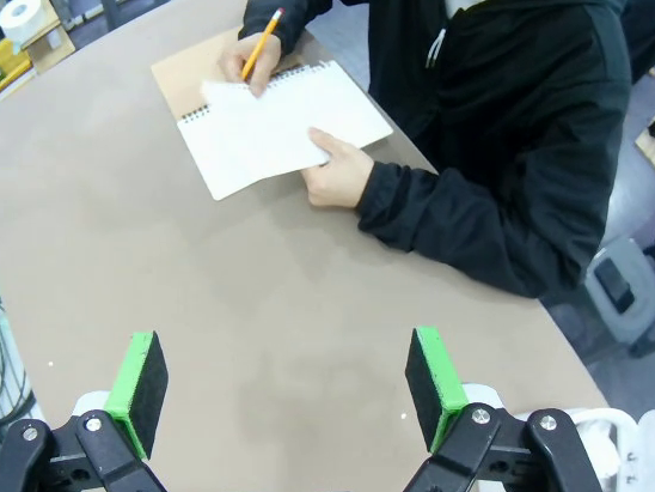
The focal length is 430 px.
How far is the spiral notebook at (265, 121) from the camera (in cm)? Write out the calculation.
Physical size ≈ 25.2 cm
Endpoints: (189, 148), (360, 89)
Apparent size = √((360 − 189)² + (148 − 89)²) = 181 px
Depth = focal length × physical size / apparent size = 430 × 25.2 / 181 = 59.9 cm
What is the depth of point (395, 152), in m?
0.559
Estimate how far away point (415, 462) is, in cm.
42.0
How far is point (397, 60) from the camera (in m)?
0.584
